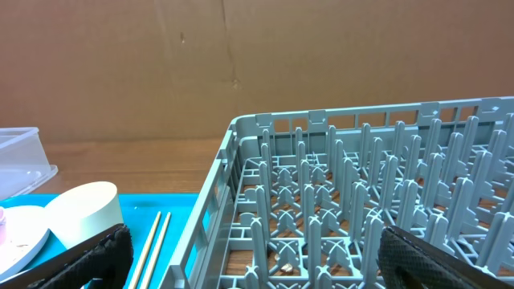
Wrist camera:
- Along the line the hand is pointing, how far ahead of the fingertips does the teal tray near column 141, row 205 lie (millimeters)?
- Around 274 mm
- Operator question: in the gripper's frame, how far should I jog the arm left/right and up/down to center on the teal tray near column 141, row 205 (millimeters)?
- Left 188 mm, down 199 mm
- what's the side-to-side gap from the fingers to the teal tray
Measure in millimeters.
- Left 188 mm
